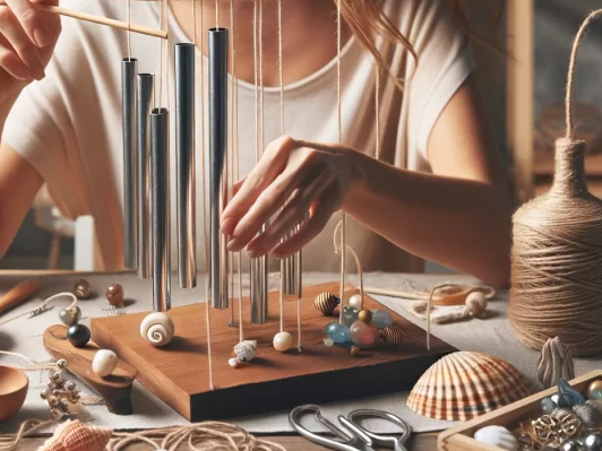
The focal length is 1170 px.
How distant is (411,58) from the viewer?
2.11 metres

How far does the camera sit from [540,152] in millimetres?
3464

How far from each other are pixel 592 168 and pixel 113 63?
172 cm

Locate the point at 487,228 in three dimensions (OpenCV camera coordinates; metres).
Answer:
(0.29, 0.01, 1.82)

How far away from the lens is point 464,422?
128 cm

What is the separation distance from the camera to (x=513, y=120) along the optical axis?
3.45 m

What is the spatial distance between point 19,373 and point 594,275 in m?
0.74

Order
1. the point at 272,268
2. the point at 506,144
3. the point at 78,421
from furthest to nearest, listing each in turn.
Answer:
the point at 506,144
the point at 272,268
the point at 78,421

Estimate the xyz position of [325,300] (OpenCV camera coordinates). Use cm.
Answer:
(3, 10, 159)

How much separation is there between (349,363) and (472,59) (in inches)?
32.2

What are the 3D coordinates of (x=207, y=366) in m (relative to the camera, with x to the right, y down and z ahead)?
(-0.11, 0.17, 1.40)

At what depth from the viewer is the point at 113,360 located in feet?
4.42

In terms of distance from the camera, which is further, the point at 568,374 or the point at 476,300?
the point at 476,300

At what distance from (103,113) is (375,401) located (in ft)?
3.23

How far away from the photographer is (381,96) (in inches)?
86.0

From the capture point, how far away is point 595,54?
4076 millimetres

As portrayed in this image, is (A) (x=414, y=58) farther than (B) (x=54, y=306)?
Yes

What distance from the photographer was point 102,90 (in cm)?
216

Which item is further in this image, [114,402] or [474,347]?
[474,347]

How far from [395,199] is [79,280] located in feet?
1.61

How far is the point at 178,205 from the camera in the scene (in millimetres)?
1443

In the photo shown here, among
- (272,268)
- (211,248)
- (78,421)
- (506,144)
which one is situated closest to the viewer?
(78,421)

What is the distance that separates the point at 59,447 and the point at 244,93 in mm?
1039
